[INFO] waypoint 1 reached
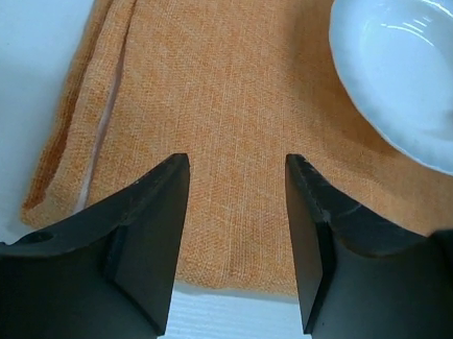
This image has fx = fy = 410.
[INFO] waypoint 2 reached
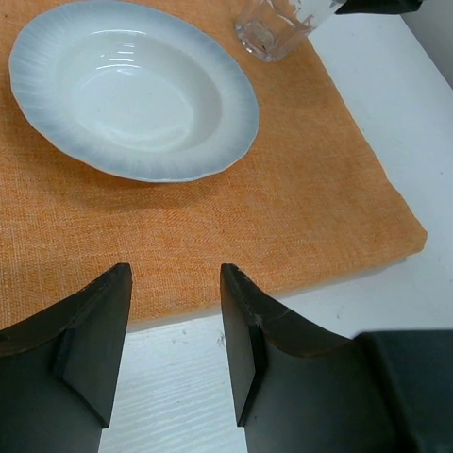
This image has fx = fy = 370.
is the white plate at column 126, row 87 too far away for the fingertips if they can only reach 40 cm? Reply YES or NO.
NO
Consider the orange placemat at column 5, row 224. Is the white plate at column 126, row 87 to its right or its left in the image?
right
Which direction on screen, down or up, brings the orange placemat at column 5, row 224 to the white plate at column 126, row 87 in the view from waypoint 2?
up
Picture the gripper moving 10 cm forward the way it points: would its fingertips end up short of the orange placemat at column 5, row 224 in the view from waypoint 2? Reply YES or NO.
NO
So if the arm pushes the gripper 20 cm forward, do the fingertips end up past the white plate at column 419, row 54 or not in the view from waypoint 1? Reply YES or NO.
YES
